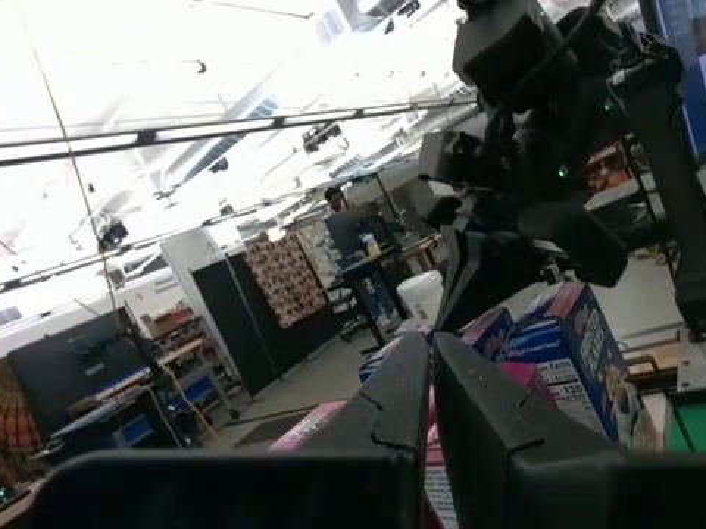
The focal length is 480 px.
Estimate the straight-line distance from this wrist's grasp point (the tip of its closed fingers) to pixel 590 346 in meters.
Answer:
0.225

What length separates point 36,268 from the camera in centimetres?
431.9

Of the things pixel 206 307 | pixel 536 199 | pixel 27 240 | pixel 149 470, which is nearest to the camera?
pixel 149 470

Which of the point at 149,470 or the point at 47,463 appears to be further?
the point at 47,463

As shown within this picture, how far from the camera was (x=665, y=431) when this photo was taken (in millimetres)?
322

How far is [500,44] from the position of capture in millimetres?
284

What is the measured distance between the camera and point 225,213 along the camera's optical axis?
5108mm

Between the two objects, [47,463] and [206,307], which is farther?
[206,307]

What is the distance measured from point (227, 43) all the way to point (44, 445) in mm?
3039

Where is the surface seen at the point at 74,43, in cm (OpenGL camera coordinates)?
(-168.9, 134.7, -301.2)

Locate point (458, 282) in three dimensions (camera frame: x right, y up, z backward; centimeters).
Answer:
(7.5, -1.3, -33.5)

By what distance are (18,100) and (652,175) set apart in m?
3.597

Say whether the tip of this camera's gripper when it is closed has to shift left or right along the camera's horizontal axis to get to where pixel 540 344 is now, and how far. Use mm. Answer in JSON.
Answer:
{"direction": "right", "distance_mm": 94}

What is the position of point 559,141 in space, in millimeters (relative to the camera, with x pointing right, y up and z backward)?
(142, 84, -317)

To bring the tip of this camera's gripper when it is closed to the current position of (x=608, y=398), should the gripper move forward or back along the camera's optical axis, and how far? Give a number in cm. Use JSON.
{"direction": "forward", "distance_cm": 17.5}

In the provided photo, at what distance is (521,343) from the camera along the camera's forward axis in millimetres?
283

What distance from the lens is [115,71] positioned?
3342 millimetres

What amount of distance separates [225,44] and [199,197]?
68.14 inches

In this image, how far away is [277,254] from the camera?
6.001m

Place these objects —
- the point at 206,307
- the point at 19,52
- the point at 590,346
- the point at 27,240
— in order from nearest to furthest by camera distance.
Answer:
the point at 590,346
the point at 19,52
the point at 27,240
the point at 206,307

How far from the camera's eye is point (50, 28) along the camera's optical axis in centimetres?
285.9

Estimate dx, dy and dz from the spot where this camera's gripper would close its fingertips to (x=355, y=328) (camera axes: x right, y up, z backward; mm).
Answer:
(22, -805, -6059)

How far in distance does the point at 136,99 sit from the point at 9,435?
2.422m

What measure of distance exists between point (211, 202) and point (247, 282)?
3.621ft

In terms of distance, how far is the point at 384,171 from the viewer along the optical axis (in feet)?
17.076

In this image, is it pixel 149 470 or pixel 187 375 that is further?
pixel 187 375

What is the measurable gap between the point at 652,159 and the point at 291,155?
490.9 cm
